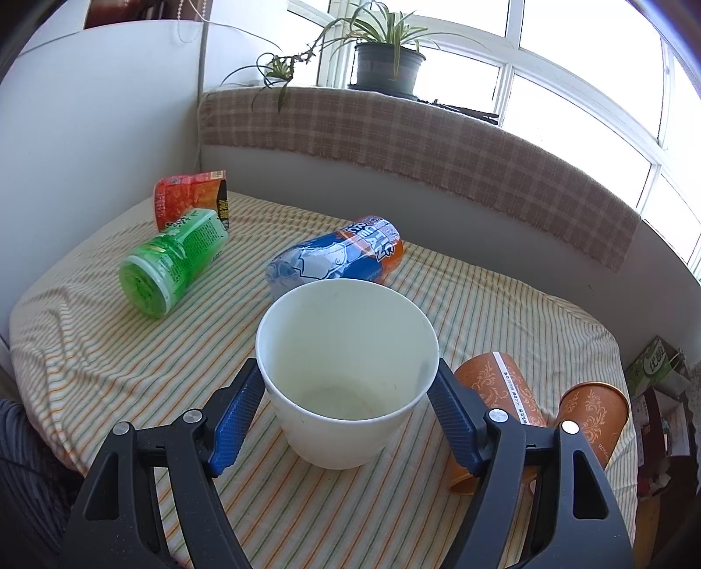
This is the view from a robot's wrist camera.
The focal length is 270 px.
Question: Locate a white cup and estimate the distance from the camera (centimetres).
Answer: column 346, row 372, 15.4 cm

